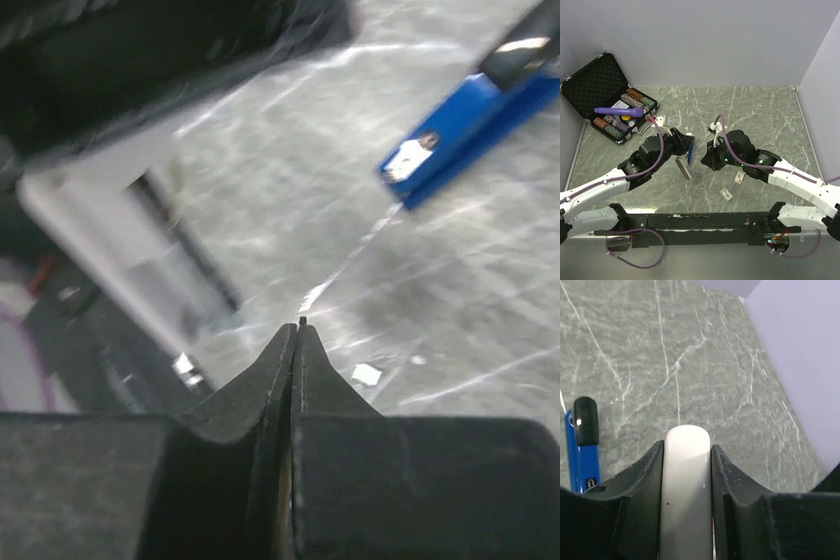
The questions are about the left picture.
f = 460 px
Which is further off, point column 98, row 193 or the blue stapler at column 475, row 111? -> blue stapler at column 475, row 111
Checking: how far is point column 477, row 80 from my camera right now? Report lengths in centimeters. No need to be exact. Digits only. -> 26
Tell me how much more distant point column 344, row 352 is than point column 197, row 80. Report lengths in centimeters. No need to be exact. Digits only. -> 23
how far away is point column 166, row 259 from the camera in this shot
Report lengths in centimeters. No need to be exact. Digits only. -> 17
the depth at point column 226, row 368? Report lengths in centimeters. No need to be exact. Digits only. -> 37
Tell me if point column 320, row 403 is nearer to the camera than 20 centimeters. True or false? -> true
